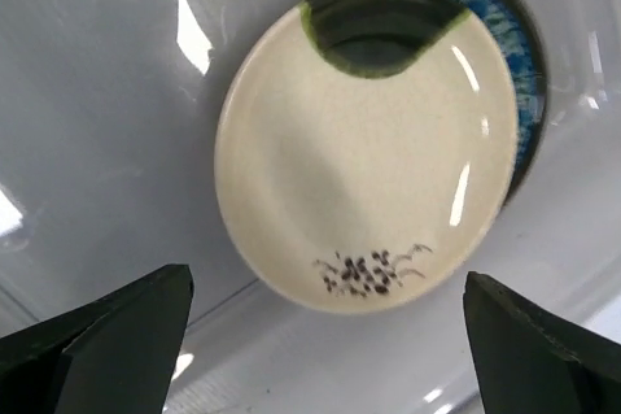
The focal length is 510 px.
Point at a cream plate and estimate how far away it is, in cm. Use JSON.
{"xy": [366, 143], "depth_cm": 23.9}
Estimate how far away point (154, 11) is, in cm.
20.7
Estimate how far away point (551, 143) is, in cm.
30.8
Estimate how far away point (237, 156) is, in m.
0.217
